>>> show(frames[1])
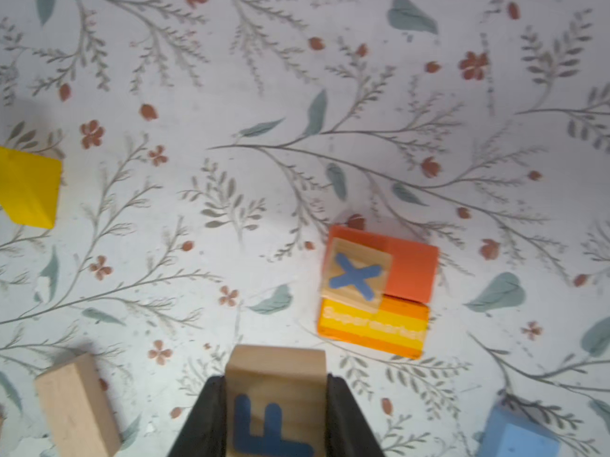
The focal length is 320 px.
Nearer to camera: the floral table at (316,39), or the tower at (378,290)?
the tower

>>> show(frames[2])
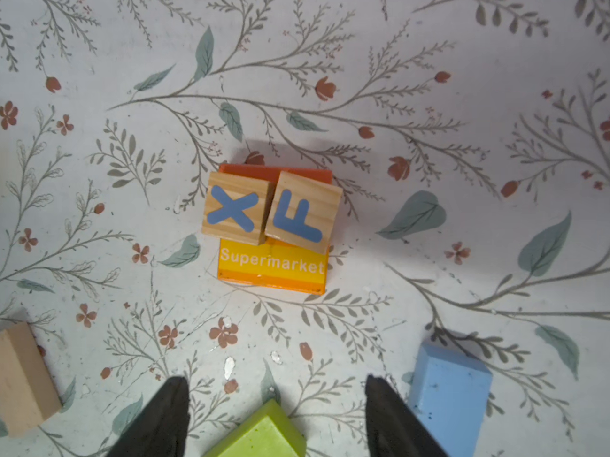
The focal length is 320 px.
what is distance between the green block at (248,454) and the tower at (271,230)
115 mm

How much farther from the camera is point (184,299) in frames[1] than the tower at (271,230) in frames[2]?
46 mm

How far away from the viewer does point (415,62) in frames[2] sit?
165 mm

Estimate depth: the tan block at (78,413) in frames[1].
179 mm

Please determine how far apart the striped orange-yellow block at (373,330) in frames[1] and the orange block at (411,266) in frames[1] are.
39 mm

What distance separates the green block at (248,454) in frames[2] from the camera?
170 mm

